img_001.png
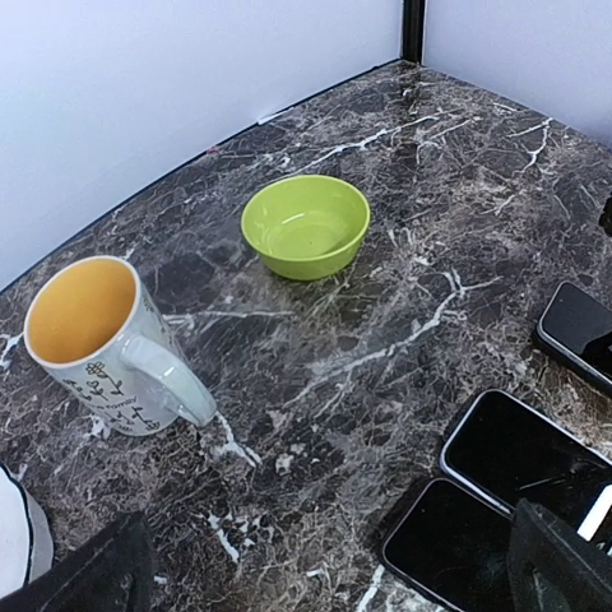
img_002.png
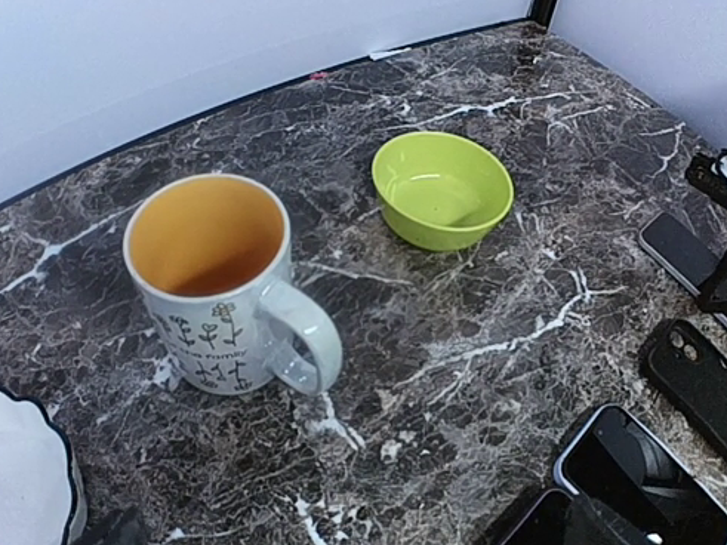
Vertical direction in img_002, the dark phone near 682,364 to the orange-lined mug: up.
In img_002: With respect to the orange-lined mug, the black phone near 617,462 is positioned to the right in the frame.
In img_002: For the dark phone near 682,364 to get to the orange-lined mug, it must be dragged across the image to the left.
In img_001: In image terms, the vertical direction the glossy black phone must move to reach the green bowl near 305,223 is up.
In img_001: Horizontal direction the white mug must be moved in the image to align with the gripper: right.
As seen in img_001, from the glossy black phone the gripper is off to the left.
